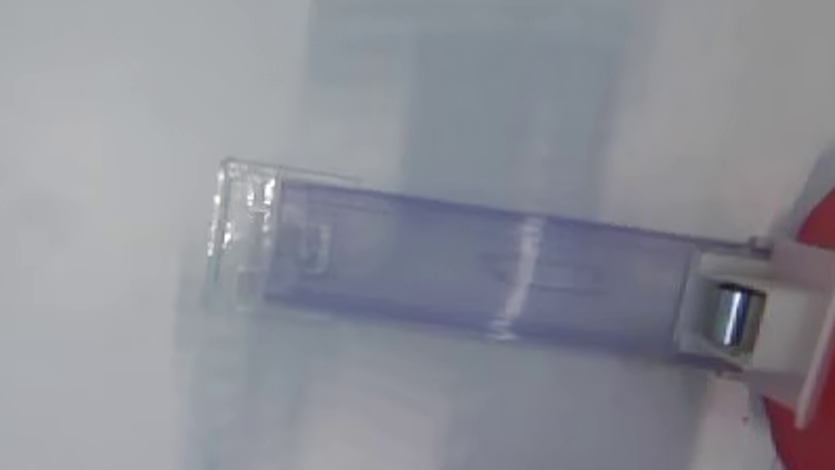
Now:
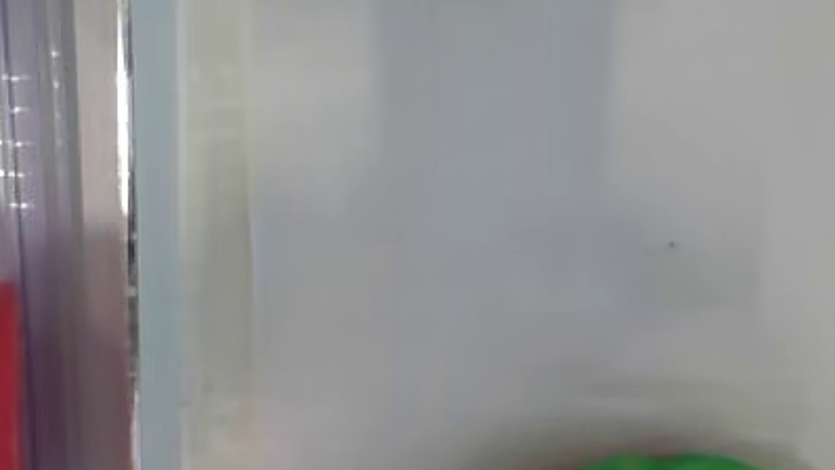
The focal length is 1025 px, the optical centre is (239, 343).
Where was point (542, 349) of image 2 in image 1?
out of view
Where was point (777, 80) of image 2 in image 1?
out of view
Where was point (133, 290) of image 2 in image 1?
out of view
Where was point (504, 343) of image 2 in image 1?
out of view
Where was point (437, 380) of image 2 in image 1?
out of view
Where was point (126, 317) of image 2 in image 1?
out of view
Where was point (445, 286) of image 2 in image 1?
out of view
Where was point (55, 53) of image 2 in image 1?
out of view
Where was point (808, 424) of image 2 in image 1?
out of view
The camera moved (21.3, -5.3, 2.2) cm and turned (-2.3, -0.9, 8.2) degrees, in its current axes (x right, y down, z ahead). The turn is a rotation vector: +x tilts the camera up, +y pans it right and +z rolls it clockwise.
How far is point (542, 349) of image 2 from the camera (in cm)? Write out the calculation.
In image 1: out of view, so can't triangulate
Depth ≈ 24.4 cm
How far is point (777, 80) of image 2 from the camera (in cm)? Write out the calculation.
In image 1: out of view, so can't triangulate
Depth ≈ 22.6 cm
